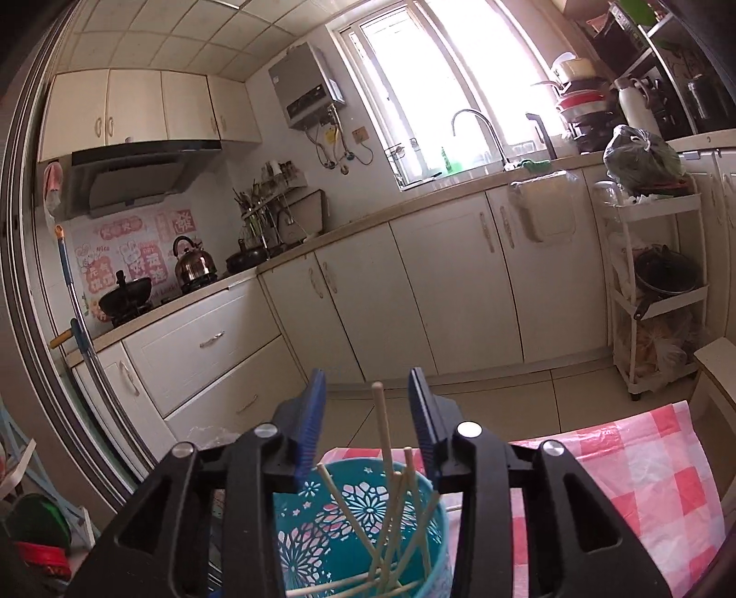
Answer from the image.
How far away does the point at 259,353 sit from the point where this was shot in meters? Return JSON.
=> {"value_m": 1.30}
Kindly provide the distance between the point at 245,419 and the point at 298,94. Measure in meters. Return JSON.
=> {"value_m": 1.79}
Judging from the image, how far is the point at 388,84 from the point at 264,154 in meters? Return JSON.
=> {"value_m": 0.98}
